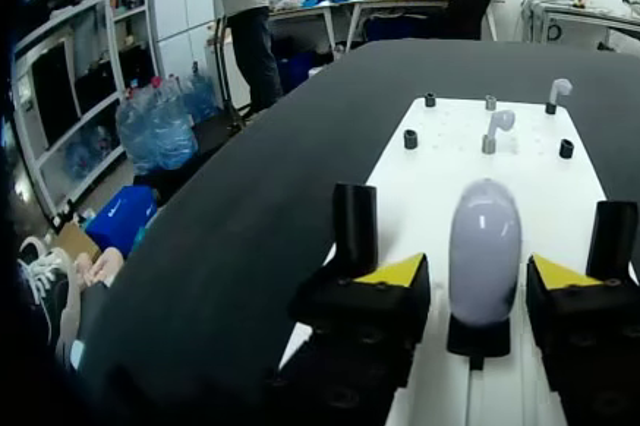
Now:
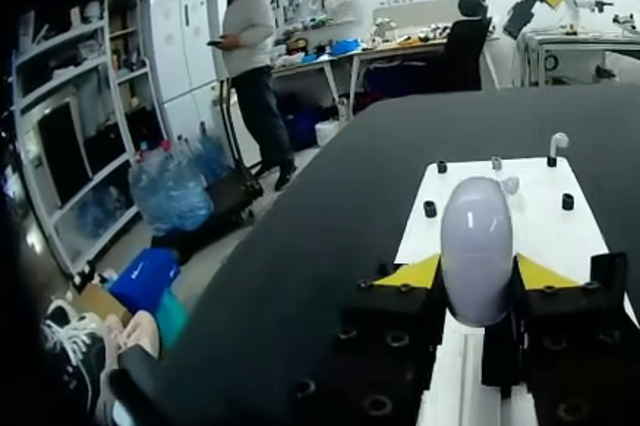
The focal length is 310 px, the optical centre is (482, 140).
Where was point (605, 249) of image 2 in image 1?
[606, 199]
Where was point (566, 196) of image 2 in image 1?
[564, 142]
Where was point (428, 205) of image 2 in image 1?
[408, 134]
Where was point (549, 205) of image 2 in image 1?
[546, 151]
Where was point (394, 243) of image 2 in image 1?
[366, 170]
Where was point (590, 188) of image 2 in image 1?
[592, 144]
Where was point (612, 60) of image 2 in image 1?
[616, 39]
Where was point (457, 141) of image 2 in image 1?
[450, 80]
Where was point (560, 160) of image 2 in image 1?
[560, 109]
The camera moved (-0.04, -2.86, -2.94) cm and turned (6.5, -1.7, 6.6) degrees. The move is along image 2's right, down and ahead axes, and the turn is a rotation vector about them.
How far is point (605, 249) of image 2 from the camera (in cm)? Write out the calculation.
Same point in image 1: (606, 199)
Lens distortion: too large to triangulate
Depth ~ 20.9 cm
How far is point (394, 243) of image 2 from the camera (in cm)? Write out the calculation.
Same point in image 1: (366, 170)
Lens distortion: too large to triangulate
Depth ~ 24.4 cm
